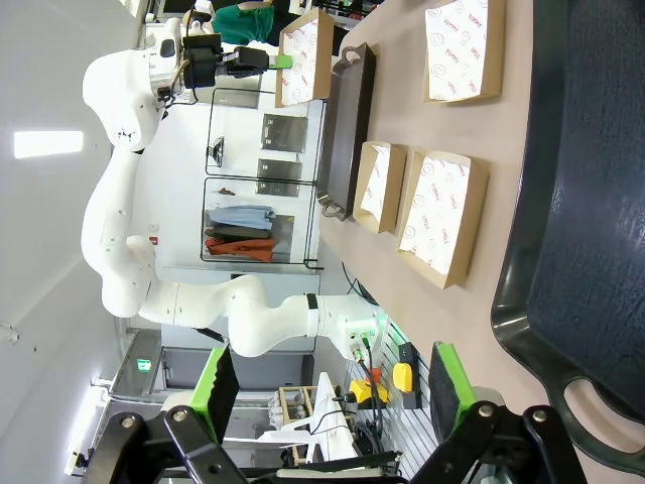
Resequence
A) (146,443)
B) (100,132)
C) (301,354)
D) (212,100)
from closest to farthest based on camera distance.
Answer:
(146,443) < (100,132) < (212,100) < (301,354)

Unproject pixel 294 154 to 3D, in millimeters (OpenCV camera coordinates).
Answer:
(-340, -1130, 4157)

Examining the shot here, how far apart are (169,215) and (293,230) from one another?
1.507 m

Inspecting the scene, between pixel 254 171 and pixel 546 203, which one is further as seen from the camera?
pixel 254 171

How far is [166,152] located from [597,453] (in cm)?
448.1

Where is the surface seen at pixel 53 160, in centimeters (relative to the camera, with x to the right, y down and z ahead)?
(-213.6, -71.7, 226.6)

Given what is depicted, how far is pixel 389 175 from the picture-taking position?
0.557 meters

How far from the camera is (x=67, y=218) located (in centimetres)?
263.1

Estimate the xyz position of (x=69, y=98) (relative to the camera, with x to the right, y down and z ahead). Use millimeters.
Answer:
(-2112, -1269, 2309)

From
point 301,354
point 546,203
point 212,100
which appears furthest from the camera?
point 301,354

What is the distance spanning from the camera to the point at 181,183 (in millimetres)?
4024

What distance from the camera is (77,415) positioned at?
2713mm

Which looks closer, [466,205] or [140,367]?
[466,205]

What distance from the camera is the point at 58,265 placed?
2.518m

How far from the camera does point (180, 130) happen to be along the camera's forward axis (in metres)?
3.915

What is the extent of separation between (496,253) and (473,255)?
0.041 m

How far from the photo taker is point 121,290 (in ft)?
2.239

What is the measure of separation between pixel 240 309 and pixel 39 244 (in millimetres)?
2351

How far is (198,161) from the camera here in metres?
4.010

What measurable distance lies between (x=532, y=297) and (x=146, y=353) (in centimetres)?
484.0

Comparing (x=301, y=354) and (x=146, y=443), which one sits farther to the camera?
(x=301, y=354)

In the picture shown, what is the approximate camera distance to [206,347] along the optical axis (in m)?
4.405

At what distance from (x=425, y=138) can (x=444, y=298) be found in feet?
0.747
